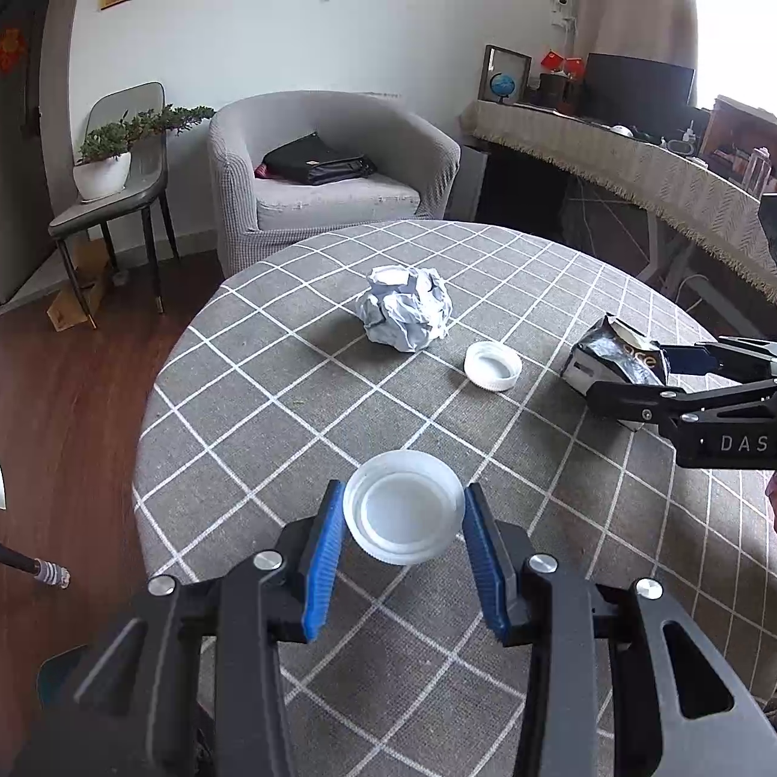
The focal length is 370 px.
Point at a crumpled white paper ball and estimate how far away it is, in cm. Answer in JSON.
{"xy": [405, 308], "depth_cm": 18.0}
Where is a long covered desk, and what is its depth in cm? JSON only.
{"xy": [677, 175], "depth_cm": 57.9}
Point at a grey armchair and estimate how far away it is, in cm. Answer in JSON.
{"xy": [336, 204], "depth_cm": 88.3}
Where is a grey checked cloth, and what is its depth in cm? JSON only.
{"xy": [286, 385], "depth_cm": 17.7}
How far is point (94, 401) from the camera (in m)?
0.76
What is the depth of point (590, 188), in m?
1.29
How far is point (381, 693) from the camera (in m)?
0.09
